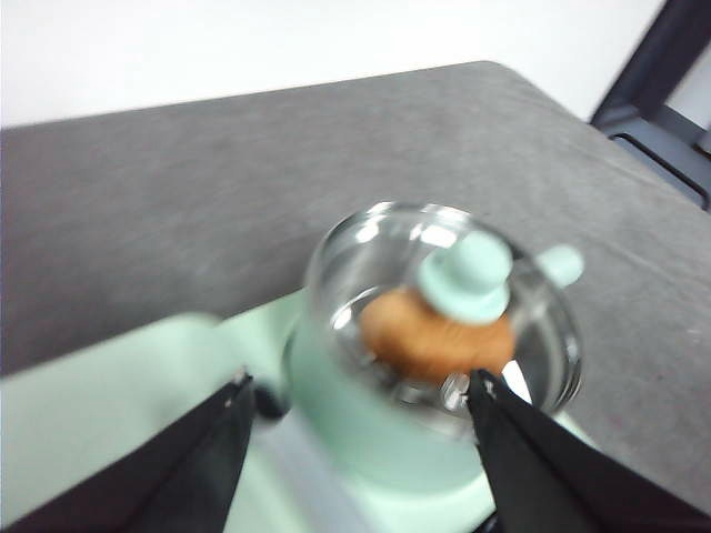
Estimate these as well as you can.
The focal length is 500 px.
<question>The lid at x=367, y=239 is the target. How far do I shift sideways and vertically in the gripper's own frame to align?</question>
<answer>right 1 mm; down 23 mm</answer>
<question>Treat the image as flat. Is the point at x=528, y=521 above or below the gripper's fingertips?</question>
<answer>below</answer>
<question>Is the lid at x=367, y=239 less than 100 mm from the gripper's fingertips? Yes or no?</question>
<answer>no</answer>
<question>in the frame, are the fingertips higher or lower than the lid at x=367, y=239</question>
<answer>lower</answer>
